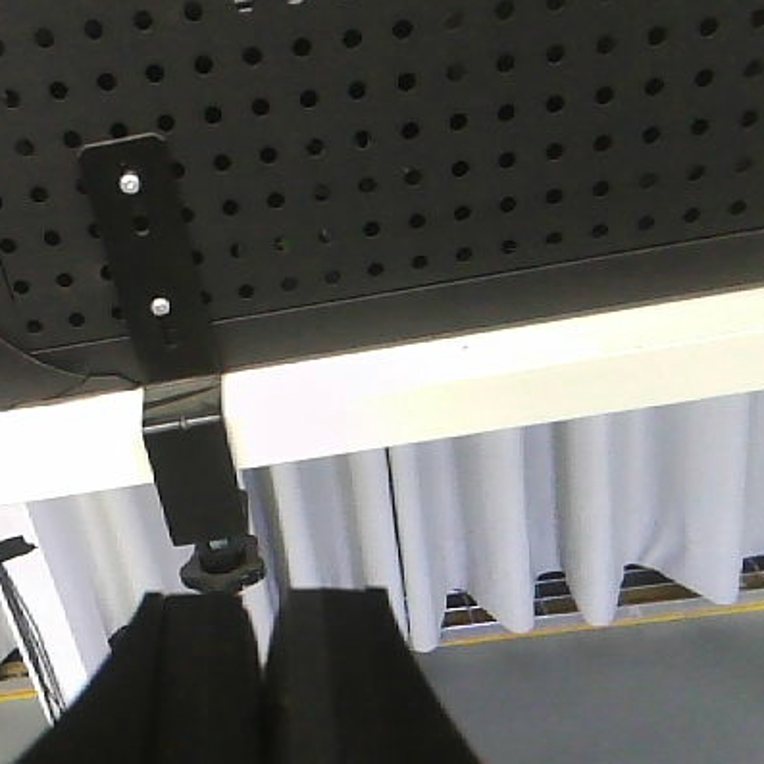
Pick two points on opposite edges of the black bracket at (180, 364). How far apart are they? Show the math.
Real size ≈ 2.9 cm
Endpoints: (144, 373), (217, 356)
Size in the image = √((217 − 144)² + (373 − 356)²) = 75 px
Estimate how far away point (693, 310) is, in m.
0.353
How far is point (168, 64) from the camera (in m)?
0.305
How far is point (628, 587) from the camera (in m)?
1.379
